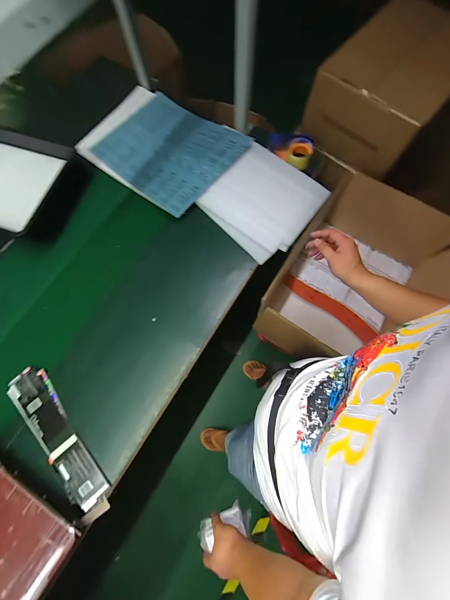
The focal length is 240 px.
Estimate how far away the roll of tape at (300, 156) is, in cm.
82.6
